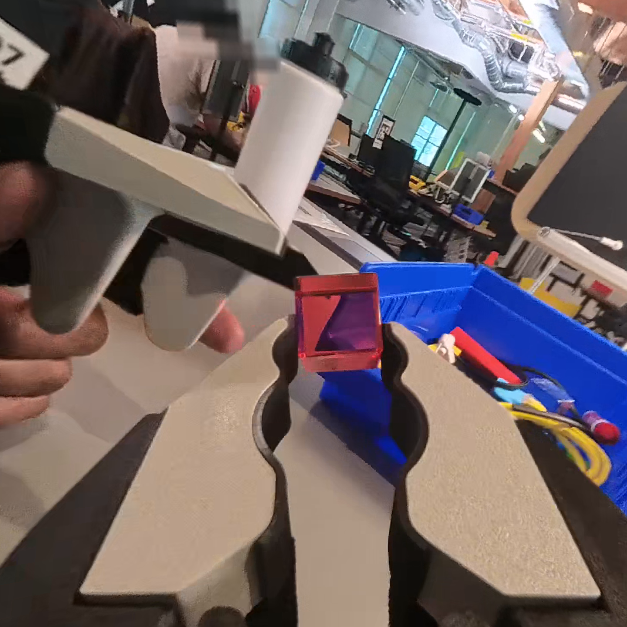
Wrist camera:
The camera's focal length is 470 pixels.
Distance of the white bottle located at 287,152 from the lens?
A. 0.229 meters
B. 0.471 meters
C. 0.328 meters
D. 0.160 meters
B.

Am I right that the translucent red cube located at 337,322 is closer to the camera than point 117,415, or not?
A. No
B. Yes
B.

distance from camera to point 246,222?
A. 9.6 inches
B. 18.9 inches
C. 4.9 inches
C.

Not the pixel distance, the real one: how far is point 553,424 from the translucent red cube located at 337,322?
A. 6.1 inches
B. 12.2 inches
B.

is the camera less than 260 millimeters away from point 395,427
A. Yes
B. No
A.

